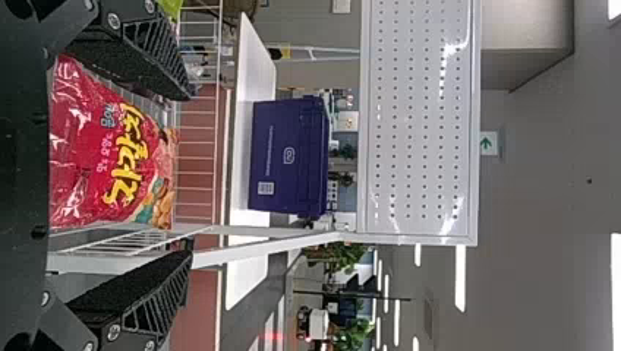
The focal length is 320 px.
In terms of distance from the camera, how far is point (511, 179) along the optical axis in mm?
2750

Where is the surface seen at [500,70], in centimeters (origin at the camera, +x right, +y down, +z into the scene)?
(142.4, -79.7, 243.0)

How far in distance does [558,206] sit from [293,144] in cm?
192.6

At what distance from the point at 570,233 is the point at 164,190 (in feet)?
8.039

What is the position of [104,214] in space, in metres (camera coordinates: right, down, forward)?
(-0.243, 0.046, 0.364)

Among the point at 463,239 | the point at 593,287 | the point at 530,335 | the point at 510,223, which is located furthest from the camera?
the point at 510,223

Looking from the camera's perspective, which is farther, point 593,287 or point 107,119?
point 593,287

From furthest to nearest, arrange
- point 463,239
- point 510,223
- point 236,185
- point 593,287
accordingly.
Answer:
1. point 510,223
2. point 593,287
3. point 236,185
4. point 463,239

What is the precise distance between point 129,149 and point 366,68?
37.3cm

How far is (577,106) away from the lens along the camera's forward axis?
200.1 centimetres

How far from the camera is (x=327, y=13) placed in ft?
7.497

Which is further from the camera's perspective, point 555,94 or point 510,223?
point 510,223

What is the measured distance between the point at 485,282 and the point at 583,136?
5.971ft

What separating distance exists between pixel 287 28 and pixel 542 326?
283.5 cm

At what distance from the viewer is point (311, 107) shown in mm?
1408

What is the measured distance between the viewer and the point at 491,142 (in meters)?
3.008

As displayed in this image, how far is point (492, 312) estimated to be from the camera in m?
3.006

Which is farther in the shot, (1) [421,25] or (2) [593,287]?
(2) [593,287]

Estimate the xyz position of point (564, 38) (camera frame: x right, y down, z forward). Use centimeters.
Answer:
(163.2, -88.8, 206.4)

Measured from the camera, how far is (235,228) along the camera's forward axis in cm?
54.6

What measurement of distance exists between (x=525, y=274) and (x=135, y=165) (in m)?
2.939

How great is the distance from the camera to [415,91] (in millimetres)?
519

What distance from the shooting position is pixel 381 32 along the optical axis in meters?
0.528
